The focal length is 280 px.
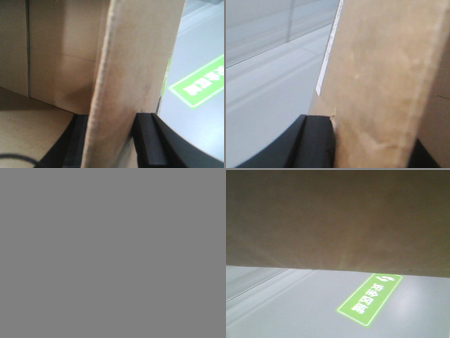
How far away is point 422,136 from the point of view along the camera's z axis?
37.2 cm

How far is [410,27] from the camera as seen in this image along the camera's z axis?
0.237 ft

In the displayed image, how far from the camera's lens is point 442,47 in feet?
0.200

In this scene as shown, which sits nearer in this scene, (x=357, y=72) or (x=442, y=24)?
(x=442, y=24)

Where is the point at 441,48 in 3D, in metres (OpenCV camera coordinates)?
(0.023, -0.008, 0.061)

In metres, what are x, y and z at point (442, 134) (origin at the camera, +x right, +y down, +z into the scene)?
(0.128, 0.062, 0.347)

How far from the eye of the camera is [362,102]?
3.57 inches

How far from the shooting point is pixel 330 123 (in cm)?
11.1

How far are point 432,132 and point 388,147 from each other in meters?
0.303

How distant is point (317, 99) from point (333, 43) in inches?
1.57

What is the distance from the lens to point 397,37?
0.078 metres

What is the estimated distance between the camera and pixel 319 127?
0.106 meters

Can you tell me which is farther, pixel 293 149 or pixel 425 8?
pixel 293 149

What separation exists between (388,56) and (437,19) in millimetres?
21

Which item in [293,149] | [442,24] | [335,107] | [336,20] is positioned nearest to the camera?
[442,24]

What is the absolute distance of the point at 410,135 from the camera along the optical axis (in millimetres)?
65

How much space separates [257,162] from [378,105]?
1.43 inches

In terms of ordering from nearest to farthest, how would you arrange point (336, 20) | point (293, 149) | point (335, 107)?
point (293, 149) → point (335, 107) → point (336, 20)

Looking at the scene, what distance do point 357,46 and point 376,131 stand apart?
1.98 inches

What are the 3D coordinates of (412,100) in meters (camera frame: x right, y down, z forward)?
(0.017, 0.004, 0.065)

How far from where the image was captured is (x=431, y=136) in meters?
0.350
